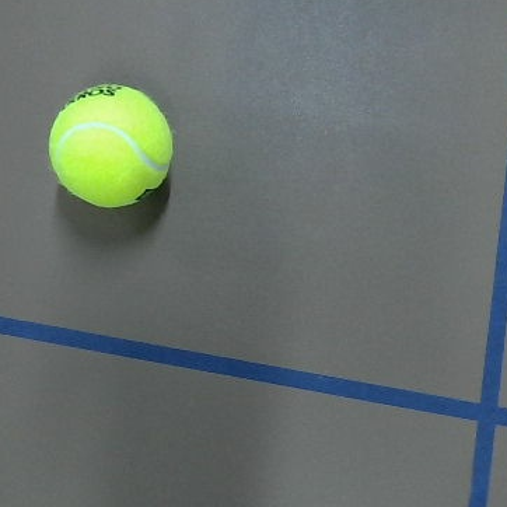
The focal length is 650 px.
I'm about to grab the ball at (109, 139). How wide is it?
about 67 millimeters
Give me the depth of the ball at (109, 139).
about 337 millimeters
